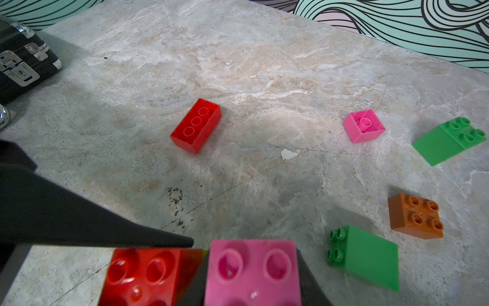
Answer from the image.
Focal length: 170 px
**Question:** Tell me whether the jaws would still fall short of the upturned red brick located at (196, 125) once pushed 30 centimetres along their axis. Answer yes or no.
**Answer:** No

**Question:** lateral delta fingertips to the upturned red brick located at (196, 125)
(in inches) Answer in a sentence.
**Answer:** The side offset from the fingertips to the upturned red brick located at (196, 125) works out to 2.6 inches left.

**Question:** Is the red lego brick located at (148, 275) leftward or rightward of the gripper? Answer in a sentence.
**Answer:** Relative to the end effector, the red lego brick located at (148, 275) falls on the left.

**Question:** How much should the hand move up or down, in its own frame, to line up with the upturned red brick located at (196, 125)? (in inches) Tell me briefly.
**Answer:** Go 0.8 inches up.

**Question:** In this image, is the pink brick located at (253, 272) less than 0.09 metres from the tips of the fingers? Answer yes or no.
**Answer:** Yes

